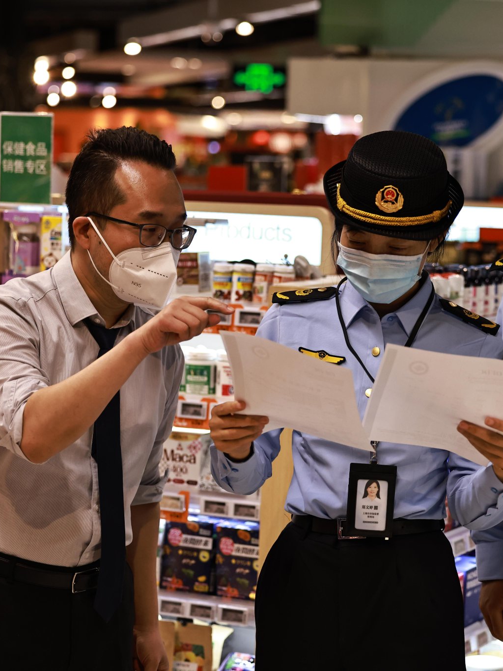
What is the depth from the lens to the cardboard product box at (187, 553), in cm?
360.7
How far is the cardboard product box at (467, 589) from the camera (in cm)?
368.9
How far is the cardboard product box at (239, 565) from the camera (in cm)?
352.9
